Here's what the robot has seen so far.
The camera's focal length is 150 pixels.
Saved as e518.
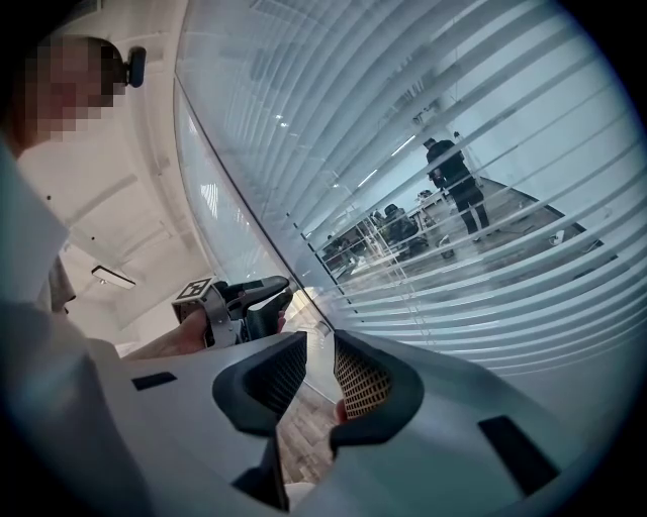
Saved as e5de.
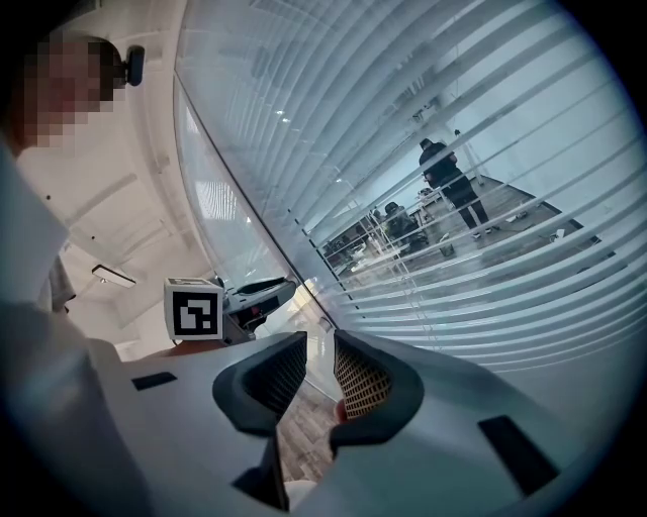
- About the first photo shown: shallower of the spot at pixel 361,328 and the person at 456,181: person at 456,181
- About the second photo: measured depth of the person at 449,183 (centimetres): 9.2
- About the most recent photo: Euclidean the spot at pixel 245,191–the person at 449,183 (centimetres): 31.5
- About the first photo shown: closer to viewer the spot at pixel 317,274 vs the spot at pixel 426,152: spot at pixel 426,152
